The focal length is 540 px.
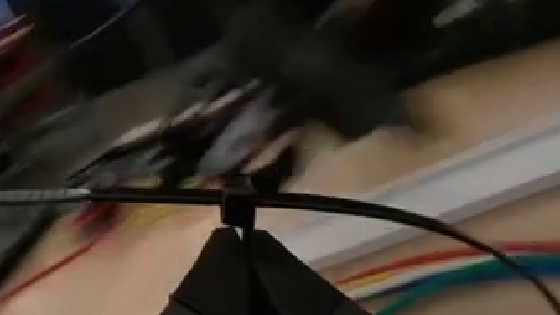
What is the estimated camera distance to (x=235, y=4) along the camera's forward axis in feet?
0.61

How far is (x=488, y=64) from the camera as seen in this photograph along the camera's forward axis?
45.4cm

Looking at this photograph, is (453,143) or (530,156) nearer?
(530,156)

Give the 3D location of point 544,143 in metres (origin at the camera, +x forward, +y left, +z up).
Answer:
(0.319, -0.143, 0.008)

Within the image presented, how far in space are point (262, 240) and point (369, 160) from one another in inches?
12.14

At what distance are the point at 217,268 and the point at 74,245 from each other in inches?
17.79

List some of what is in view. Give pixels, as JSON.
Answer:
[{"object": "black zip tie", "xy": [379, 210]}]

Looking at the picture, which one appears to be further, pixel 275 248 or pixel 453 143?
pixel 453 143

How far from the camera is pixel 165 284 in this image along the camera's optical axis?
367 mm

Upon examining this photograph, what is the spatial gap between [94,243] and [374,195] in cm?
26.6

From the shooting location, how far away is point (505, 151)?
32.7 centimetres

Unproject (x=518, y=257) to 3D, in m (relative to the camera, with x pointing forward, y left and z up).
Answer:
(0.263, -0.107, -0.045)

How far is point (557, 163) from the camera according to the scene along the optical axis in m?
0.30

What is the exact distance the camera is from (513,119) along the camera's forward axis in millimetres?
368

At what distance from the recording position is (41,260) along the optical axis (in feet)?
1.62

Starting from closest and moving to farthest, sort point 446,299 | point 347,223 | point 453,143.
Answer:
point 446,299 < point 347,223 < point 453,143

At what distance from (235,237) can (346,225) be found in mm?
235

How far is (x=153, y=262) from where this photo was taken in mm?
400
